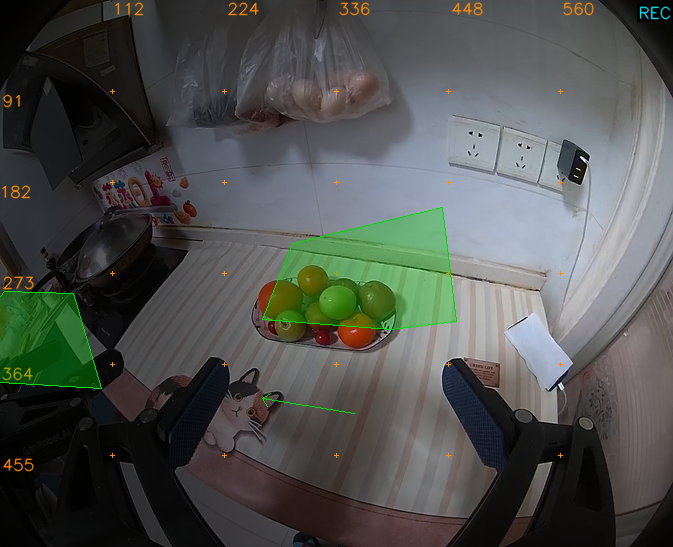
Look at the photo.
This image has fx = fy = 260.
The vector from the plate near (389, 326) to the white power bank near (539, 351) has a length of 30.5cm.
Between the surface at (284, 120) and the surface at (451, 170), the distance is 30.3cm.
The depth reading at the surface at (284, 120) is 36.9cm.
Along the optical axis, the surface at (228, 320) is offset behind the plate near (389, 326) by 8.1cm.
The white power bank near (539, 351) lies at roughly 36.8cm from the camera.
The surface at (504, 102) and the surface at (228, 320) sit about 66.9cm from each other.
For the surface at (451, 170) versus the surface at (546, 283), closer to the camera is the surface at (451, 170).
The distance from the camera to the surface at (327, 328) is 44.8cm.
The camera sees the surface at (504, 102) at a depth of 26.6cm.
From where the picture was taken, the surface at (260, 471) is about 31.0cm away.
